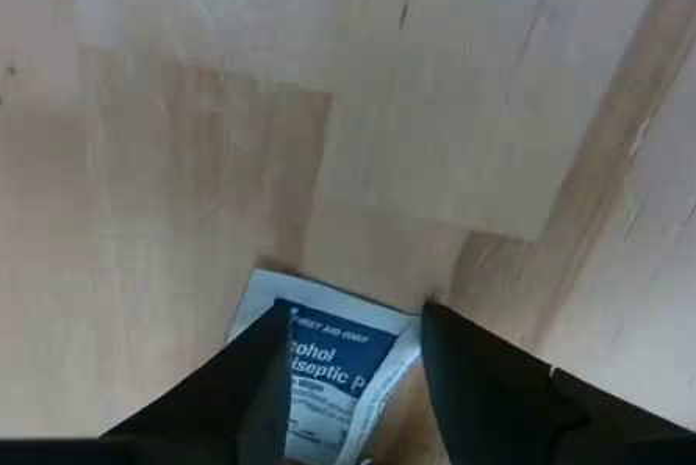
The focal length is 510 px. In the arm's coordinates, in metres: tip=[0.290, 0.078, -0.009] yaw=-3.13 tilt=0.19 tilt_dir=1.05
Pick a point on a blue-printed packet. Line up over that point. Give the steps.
Blue-printed packet: pixel (327, 364)
Where the gripper would land: (370, 335)
Offset right in the picture ≈ -0.009 m
Offset up in the picture ≈ -0.008 m
Picture right, in the arm's axes = (cos(yaw), sin(yaw)) = (cos(-3.13), sin(-3.13)) = (-1.000, -0.012)
Picture up, in the arm's axes = (-sin(yaw), cos(yaw)) = (0.012, -1.000)
Move = offset right × picture right + offset up × picture up = -0.009 × (-1.000, -0.012) + (-0.008) × (0.012, -1.000) = (0.009, 0.008) m
Target = tip + move = (0.290, 0.078) + (0.009, 0.008) = (0.299, 0.086) m
Length of the move = √(0.009² + 0.008²) = 0.012 m
Lined up before the move (within 0.02 m)? 0.012 < 0.02, so yes
